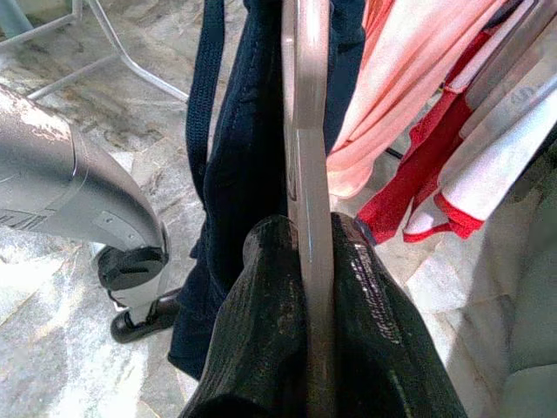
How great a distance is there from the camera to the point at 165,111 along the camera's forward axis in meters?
1.019

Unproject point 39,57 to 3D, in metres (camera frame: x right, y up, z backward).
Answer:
(-0.730, 0.457, -1.066)

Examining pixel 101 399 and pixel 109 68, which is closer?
pixel 101 399

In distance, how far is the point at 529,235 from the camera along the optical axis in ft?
3.031

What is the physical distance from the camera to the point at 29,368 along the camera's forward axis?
66.2cm

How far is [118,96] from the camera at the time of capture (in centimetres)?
101.7

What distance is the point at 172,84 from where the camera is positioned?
3.545 feet

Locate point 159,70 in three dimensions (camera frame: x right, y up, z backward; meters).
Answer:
(-0.376, 0.435, -1.108)

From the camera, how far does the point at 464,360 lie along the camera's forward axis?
76.2 centimetres

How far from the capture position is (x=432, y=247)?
2.877 feet

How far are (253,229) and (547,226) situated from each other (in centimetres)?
102.0

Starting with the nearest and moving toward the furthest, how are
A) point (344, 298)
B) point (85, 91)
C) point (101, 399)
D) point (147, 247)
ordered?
point (344, 298)
point (147, 247)
point (101, 399)
point (85, 91)

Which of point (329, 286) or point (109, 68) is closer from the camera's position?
point (329, 286)

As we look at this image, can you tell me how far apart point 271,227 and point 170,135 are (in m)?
0.960

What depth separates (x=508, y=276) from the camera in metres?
0.857

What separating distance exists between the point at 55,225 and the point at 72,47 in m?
1.094

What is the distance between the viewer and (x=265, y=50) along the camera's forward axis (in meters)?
0.105

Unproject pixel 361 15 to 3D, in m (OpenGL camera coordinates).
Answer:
(0.028, 0.064, -0.117)

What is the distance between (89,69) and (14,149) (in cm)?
101.6

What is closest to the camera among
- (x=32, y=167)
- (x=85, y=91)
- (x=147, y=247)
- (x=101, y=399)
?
(x=32, y=167)

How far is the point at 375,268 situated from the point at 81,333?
2.609 ft

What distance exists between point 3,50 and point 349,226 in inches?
54.50

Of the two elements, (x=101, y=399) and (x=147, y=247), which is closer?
(x=147, y=247)
